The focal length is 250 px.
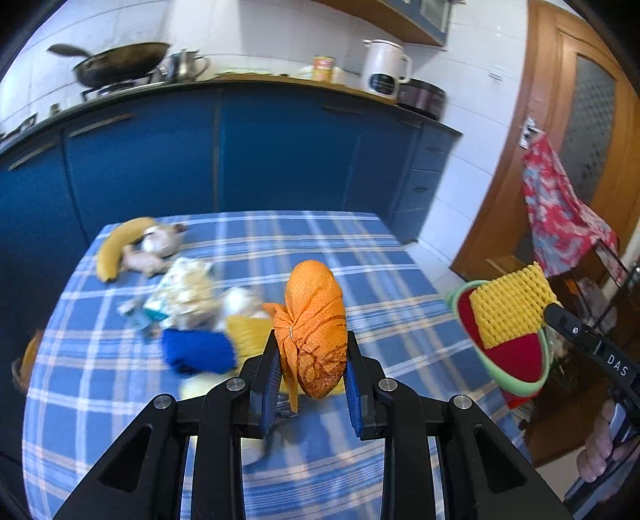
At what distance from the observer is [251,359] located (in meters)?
0.092

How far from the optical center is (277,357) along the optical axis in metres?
0.097

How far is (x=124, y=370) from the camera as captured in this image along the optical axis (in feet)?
0.572

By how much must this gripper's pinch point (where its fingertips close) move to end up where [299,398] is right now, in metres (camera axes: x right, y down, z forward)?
(-0.013, 0.075, 0.067)

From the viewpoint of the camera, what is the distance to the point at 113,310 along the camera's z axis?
0.725ft

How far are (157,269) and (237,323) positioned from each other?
17.3cm

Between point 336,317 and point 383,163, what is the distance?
95.8cm

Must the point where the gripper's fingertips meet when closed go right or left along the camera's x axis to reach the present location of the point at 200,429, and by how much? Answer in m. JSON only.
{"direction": "left", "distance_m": 0.031}

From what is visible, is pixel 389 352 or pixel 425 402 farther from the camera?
pixel 389 352

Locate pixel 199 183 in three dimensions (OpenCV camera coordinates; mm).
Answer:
(-288, -225, 544)

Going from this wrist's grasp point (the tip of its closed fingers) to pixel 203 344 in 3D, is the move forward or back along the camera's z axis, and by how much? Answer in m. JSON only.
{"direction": "forward", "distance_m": 0.036}

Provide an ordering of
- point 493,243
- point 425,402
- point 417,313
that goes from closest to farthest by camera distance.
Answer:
point 425,402, point 417,313, point 493,243

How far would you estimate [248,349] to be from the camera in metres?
0.154

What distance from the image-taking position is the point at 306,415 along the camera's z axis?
0.609ft

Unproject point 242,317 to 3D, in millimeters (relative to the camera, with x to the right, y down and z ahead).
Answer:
(-56, 34, 183)

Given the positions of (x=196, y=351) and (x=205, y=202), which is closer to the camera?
(x=196, y=351)

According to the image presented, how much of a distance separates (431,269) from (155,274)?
1.406 metres

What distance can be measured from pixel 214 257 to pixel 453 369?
33.7 centimetres

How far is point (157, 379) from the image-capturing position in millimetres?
180

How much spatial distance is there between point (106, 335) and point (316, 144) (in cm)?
70.3

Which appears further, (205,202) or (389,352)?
(205,202)

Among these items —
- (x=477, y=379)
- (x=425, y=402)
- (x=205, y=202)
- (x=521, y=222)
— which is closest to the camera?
(x=425, y=402)

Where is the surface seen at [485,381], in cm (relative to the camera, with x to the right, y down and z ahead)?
(20.6, 13.0, 22.5)

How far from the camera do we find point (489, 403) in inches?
7.93

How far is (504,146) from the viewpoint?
85.2 cm

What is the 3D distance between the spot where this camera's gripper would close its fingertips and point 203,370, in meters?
0.095

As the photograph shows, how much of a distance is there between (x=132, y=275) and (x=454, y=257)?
1560 millimetres
